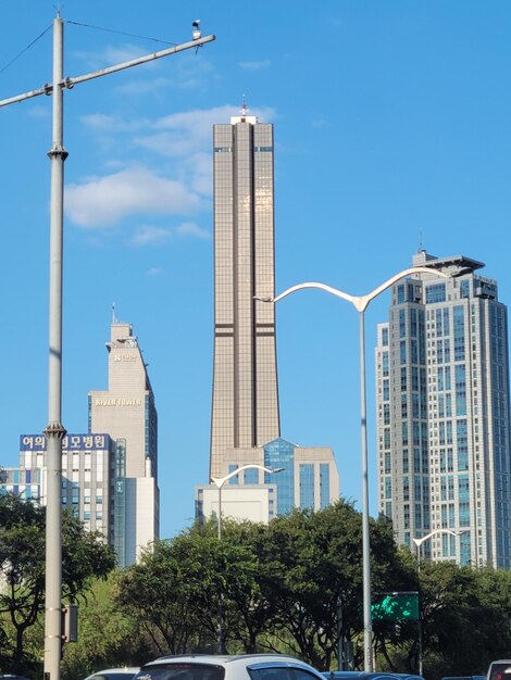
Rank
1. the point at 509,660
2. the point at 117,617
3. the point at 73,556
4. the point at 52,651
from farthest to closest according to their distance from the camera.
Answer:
the point at 117,617 > the point at 73,556 > the point at 509,660 > the point at 52,651

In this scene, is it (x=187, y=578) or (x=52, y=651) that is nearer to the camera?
(x=52, y=651)

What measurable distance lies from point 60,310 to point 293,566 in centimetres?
4925

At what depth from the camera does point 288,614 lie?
2594 inches

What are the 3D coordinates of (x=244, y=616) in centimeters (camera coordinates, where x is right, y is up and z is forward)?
(-56, -1350, 6431)

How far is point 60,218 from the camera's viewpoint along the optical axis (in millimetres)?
17359

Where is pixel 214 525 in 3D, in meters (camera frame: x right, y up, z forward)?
(-2.15, -9.79, 69.62)

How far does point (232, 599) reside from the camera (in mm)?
60188

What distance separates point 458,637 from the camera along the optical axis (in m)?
79.1

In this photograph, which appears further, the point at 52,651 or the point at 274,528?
the point at 274,528

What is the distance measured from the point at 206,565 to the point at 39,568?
26.4ft

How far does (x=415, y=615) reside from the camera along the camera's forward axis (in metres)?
51.4

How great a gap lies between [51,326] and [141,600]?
43888 mm

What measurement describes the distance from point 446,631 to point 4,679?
180 ft

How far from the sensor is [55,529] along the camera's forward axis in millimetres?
16203

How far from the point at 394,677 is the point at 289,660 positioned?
34.2 feet

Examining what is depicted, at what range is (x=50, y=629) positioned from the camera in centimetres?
1581

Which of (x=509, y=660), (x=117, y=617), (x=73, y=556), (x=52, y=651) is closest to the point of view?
(x=52, y=651)

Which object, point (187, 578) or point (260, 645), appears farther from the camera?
point (260, 645)

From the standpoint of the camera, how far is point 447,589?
3088 inches

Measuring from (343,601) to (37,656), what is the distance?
595 inches

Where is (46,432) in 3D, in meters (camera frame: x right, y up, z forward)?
(-2.64, -1.17, 16.62)

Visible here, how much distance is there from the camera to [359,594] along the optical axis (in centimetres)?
6569
